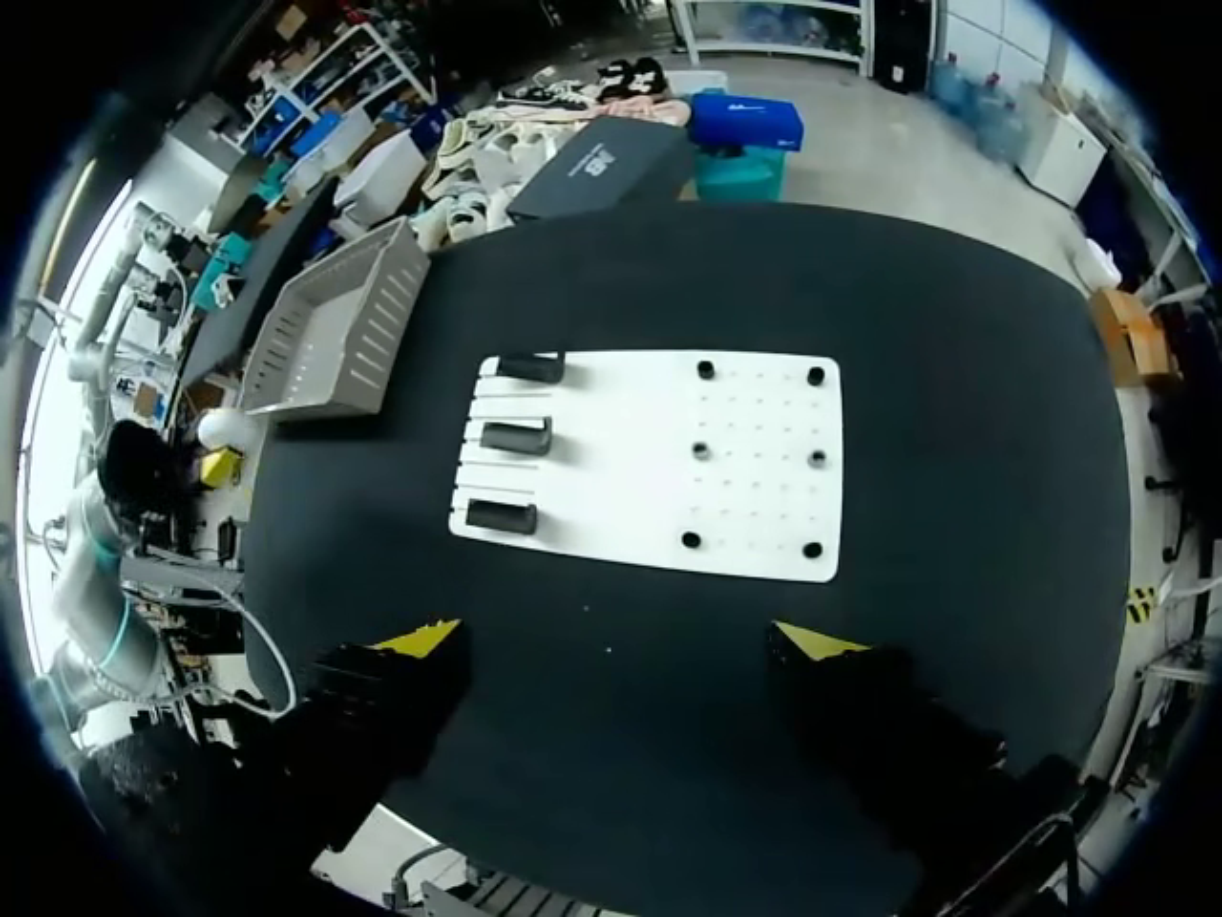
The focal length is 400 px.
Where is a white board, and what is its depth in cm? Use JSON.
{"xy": [764, 480], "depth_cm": 25.6}
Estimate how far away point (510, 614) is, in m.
0.296
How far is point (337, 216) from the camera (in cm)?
91.8
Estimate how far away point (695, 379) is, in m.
0.283
